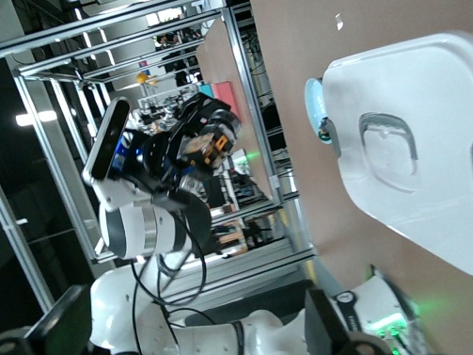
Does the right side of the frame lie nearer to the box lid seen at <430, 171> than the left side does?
yes
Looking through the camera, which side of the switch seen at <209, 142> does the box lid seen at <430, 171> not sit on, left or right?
left
